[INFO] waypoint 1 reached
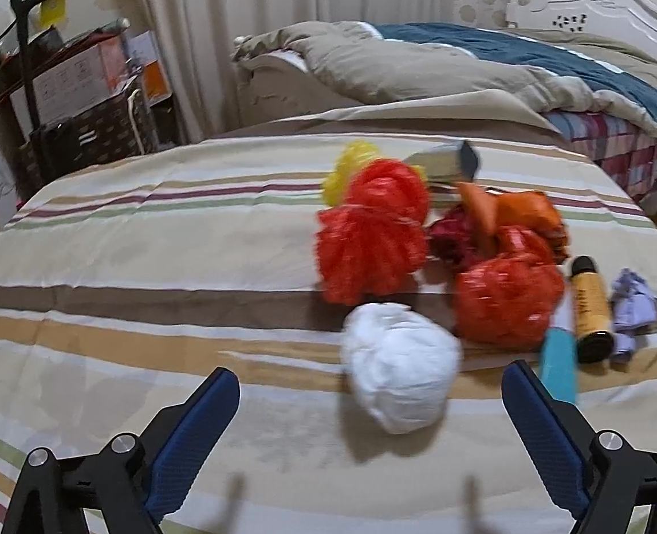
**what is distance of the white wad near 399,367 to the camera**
128 mm

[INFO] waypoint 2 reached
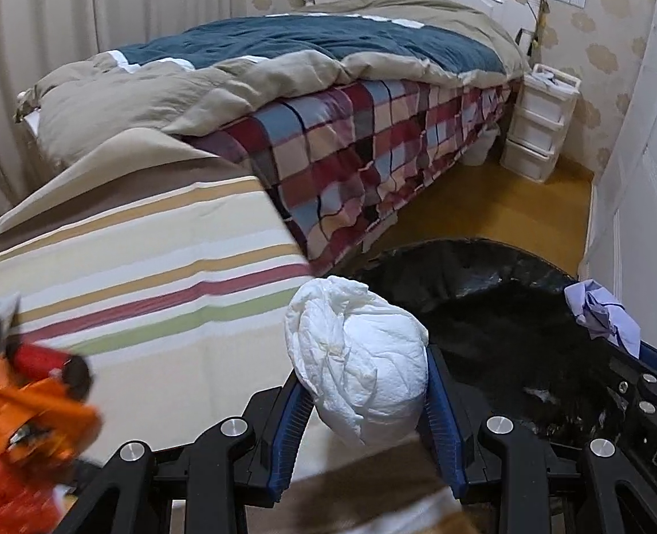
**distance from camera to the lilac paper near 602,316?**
134 mm

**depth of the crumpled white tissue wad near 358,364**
95 mm

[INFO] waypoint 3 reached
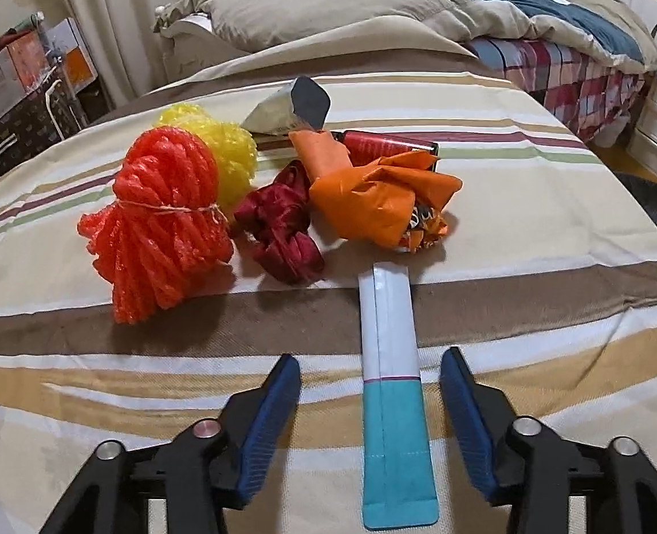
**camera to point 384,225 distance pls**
125 mm

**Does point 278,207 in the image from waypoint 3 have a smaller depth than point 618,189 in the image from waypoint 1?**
Yes

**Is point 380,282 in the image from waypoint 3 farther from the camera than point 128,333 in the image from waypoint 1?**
No

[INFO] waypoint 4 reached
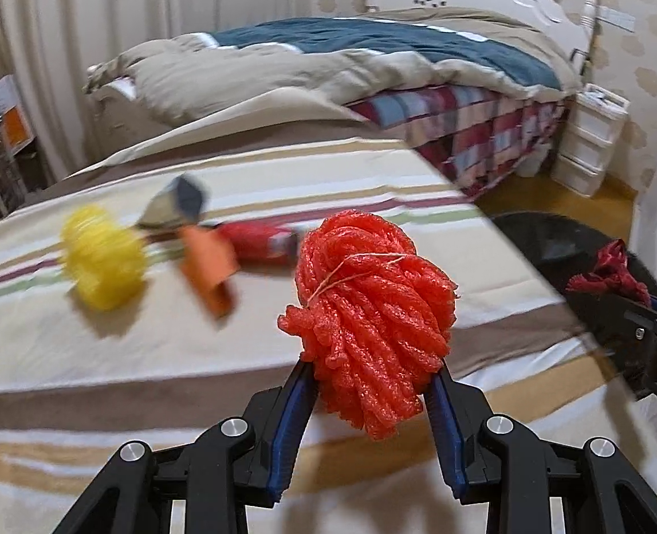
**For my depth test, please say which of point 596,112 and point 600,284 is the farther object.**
Point 596,112

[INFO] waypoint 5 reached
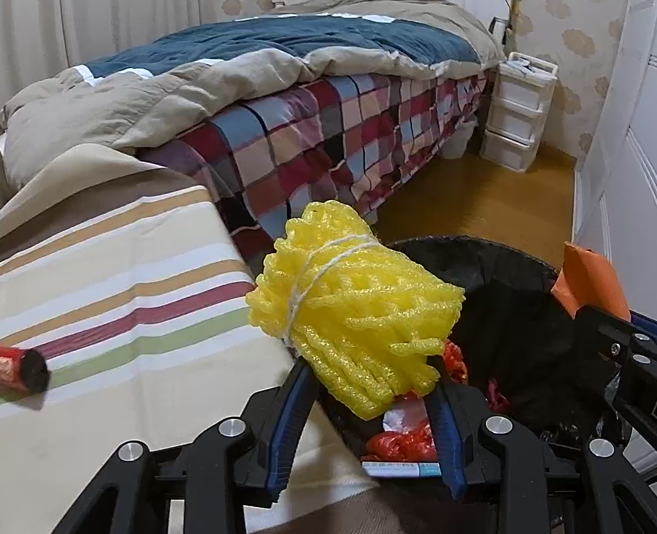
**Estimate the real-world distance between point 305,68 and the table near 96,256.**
462 mm

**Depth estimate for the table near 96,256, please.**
211 mm

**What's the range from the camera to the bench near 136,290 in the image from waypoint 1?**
218 mm

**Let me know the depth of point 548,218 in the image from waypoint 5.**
1279 mm

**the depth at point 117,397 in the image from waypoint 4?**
150 mm

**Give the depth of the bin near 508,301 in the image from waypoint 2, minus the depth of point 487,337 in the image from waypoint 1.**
186 mm

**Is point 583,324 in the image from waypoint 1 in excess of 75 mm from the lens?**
Yes

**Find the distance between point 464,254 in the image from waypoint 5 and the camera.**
322 mm

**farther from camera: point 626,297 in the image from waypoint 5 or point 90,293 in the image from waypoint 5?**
Point 626,297 in the image from waypoint 5

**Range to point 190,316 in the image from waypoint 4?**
189 mm

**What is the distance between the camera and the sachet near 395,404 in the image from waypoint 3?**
105 mm

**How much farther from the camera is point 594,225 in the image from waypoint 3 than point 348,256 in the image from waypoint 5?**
49 mm

